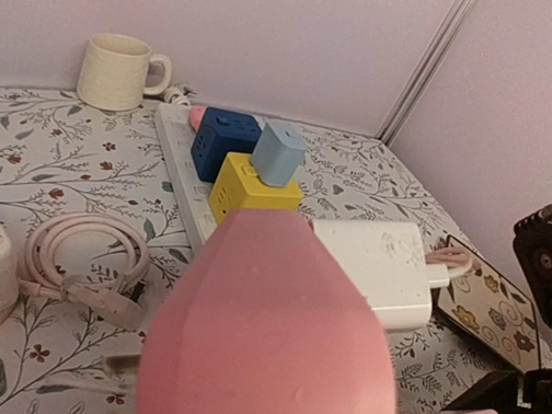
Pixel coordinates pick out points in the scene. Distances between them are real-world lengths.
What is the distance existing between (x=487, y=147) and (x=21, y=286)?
2.563 feet

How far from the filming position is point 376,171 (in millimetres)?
679

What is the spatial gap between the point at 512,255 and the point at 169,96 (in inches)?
26.36

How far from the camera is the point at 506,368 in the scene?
396 mm

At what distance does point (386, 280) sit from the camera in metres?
0.122

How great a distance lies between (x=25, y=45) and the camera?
0.421 metres

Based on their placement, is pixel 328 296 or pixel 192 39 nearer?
pixel 328 296

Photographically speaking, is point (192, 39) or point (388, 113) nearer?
point (192, 39)

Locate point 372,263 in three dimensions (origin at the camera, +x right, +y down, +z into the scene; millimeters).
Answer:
(33, 19, 125)

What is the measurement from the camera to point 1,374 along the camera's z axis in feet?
0.605

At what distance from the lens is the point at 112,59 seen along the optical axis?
0.424 metres

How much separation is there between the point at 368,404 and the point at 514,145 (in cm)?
74.6

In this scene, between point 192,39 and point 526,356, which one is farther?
point 192,39

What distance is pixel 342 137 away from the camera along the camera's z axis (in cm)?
73.9

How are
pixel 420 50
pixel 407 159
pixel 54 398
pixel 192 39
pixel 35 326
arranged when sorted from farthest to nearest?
1. pixel 407 159
2. pixel 420 50
3. pixel 192 39
4. pixel 35 326
5. pixel 54 398

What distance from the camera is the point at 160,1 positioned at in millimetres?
478

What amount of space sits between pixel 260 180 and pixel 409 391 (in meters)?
0.248

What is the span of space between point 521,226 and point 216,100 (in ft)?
1.883

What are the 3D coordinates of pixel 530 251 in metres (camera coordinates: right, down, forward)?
(0.118, 0.019, 0.144)

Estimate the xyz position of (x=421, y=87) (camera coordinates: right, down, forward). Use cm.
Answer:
(33.6, -27.9, 79.3)

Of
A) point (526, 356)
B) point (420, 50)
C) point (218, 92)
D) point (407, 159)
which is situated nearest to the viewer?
point (526, 356)

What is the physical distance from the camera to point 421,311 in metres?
0.119

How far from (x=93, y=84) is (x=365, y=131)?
0.616 m
